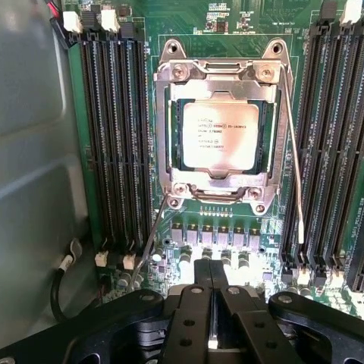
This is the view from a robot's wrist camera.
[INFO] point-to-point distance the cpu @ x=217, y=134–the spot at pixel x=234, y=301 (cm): 10.1
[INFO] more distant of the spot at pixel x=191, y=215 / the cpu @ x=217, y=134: spot at pixel x=191, y=215
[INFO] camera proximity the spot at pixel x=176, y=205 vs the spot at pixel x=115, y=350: spot at pixel x=115, y=350
